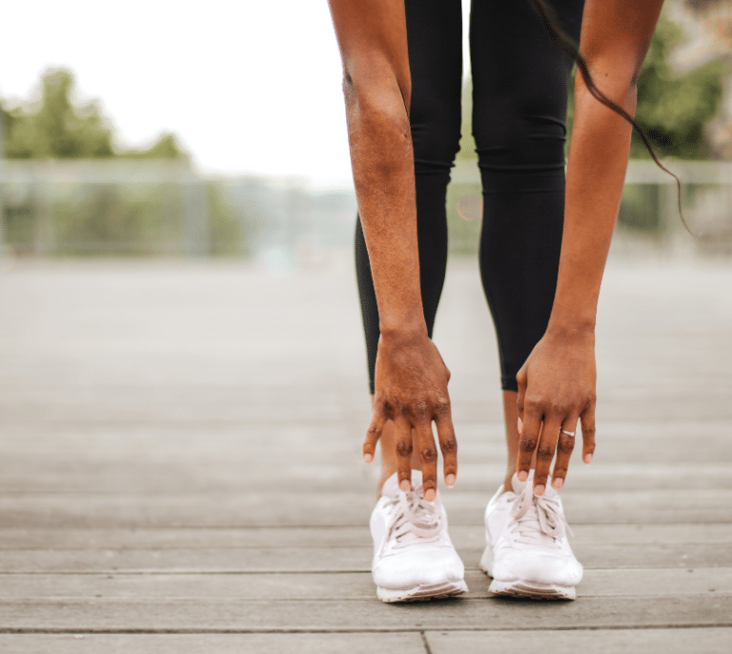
Prompt: For a 0.05 m opening, is the white sneaker at (413, 546) narrow enough? True or false?
Response: False.

